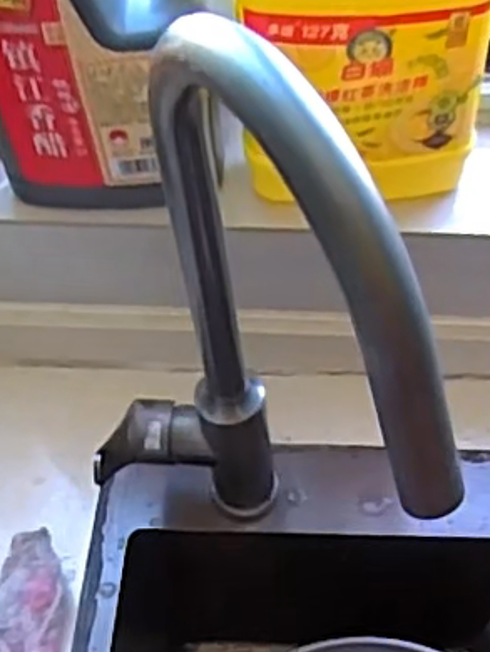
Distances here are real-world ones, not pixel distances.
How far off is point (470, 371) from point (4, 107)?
368 millimetres

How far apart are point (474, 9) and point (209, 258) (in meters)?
0.201

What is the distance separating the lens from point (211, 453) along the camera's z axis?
1.908 ft

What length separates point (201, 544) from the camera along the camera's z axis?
0.816 meters

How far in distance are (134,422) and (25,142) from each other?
17.7cm

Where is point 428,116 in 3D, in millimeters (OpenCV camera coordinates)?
(109, -123, 549)

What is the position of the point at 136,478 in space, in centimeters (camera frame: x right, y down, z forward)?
(-7.4, 10.7, 65.9)

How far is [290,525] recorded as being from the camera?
2.131 feet

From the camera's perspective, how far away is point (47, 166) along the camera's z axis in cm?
58.7

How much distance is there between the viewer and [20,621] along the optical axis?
1.893ft

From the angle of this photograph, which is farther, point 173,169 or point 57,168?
point 57,168

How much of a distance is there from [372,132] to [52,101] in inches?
7.15

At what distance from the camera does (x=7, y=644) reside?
22.41 inches

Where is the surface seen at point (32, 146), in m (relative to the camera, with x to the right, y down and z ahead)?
(-0.123, -0.105, 0.575)

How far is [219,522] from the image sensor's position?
2.101ft

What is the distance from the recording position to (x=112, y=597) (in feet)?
1.996

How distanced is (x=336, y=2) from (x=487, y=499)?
0.348 metres

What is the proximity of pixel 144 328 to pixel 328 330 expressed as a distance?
13.4 cm

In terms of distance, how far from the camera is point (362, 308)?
11.00 inches
